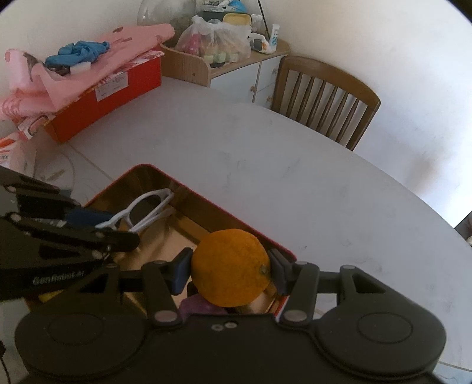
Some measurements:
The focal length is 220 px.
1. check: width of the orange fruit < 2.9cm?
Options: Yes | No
No
